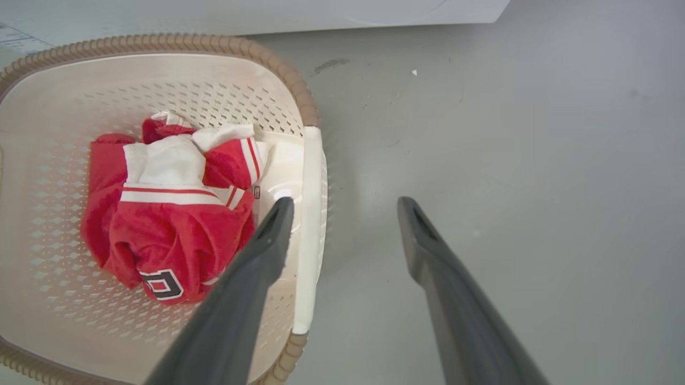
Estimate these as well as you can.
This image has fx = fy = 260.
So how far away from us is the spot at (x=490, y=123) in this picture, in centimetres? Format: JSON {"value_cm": 30.0}
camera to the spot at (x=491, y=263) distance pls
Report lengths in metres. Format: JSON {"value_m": 0.288}
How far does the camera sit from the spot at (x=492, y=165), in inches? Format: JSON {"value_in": 11.7}
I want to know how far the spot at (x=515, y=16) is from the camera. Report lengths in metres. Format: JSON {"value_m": 0.302}
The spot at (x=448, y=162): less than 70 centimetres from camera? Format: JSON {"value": true}
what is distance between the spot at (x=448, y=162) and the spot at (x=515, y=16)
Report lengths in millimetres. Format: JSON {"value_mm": 193}
